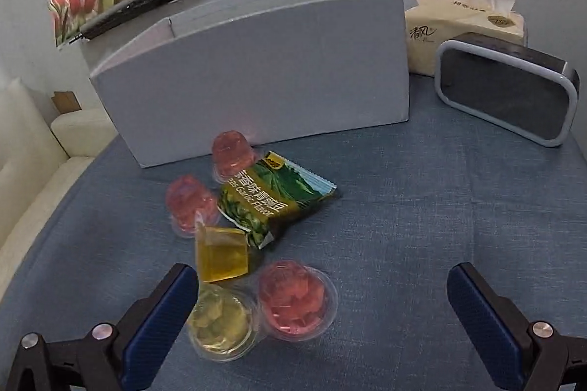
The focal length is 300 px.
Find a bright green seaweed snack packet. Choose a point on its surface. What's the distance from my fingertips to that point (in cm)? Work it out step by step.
Where the fingertips would meet: pixel (322, 262), depth ≈ 12.9 cm
Bright green seaweed snack packet: pixel (275, 191), depth ≈ 20.4 cm
Forward = object depth − fingertip depth = 20.4 − 12.9 = 7.5 cm
Right of the fingertips ≈ -3.2 cm
Down from the fingertips ≈ -2.8 cm
Straight-line distance = √(forward² + right² + down²) = √(7.5² + (-3.2)² + (-2.8)²) = 8.6 cm
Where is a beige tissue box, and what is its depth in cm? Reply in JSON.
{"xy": [433, 23], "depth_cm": 27.0}
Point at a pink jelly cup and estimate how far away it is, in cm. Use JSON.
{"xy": [299, 299], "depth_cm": 15.2}
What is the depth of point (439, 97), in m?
0.28
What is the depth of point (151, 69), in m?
0.21
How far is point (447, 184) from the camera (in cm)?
20.4
